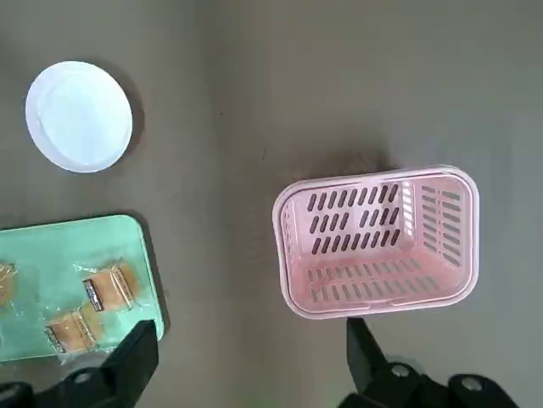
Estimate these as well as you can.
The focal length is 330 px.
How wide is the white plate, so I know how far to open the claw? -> 18.4 centimeters
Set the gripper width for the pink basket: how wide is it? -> 27.4 centimeters
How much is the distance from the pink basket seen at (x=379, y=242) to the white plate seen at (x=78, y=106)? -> 58.6 centimeters
